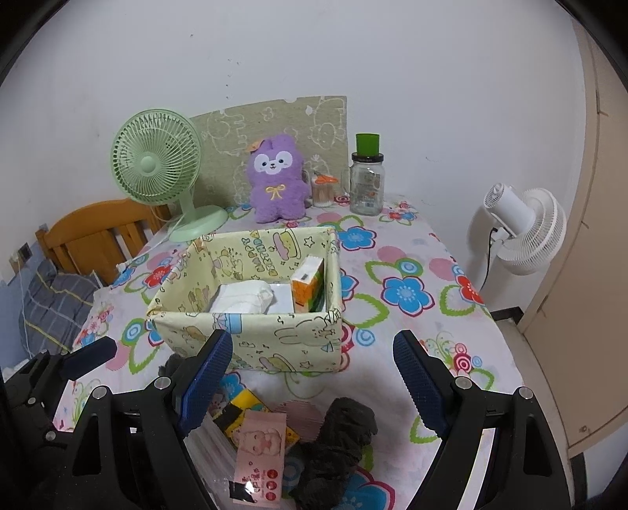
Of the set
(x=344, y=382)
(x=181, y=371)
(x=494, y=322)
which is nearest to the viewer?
(x=181, y=371)

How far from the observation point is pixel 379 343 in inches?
10.79

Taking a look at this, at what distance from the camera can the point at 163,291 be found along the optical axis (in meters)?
0.23

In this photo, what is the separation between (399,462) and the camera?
0.521 feet

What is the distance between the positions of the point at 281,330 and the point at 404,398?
0.15m

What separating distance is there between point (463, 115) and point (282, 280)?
67.6 cm

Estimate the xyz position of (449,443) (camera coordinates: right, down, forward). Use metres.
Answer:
(0.038, 0.048, 0.045)

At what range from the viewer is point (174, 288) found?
25.0 cm

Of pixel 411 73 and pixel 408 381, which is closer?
pixel 408 381

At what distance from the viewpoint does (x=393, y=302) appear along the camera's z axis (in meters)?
0.33

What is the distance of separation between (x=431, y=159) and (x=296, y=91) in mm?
412

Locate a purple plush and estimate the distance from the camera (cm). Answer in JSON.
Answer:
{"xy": [277, 177], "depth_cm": 51.0}

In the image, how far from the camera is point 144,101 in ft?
1.44

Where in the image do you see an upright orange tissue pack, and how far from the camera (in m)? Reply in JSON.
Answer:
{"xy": [308, 290], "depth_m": 0.253}

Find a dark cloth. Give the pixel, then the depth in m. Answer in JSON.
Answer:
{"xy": [338, 447], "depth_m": 0.160}

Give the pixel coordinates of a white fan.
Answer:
[522, 232]

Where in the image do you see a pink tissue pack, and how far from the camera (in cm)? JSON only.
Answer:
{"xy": [261, 451], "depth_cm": 15.5}

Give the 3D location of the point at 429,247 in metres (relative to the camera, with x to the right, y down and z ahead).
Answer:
(0.226, -0.041, 0.425)

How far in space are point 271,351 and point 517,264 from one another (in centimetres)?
67.5

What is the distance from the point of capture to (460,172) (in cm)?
59.4

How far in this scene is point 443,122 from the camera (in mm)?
509

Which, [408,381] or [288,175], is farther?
[288,175]

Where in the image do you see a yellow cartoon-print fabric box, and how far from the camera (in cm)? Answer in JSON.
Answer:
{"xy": [251, 334], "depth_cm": 20.0}
